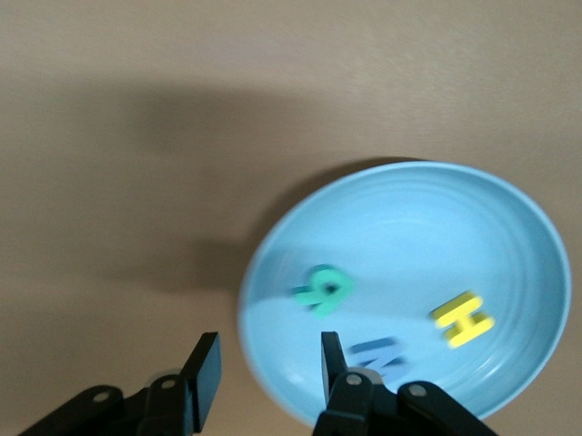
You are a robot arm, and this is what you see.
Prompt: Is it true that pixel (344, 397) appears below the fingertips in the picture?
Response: Yes.

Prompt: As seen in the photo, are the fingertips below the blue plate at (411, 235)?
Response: Yes.

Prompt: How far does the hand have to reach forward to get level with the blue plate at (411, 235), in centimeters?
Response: The blue plate at (411, 235) is 5.8cm ahead.

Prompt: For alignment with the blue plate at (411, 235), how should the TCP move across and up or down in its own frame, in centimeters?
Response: Shift 8.4cm right and 4.3cm up.

